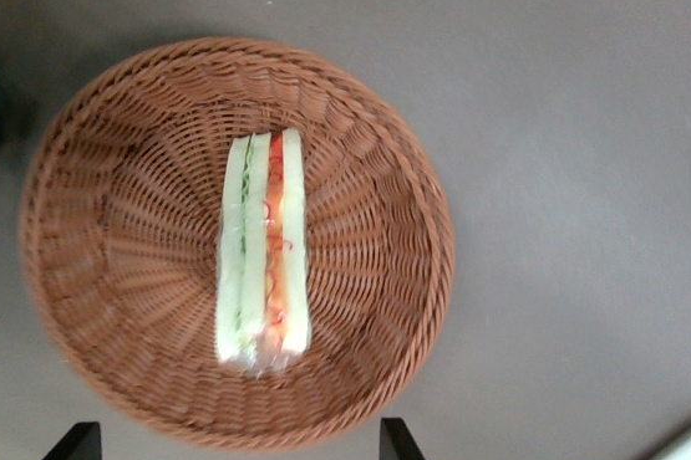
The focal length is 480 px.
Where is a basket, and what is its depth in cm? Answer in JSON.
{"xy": [132, 307], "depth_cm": 36.5}
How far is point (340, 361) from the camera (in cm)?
37.6
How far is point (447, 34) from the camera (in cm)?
33.2
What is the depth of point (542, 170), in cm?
35.4
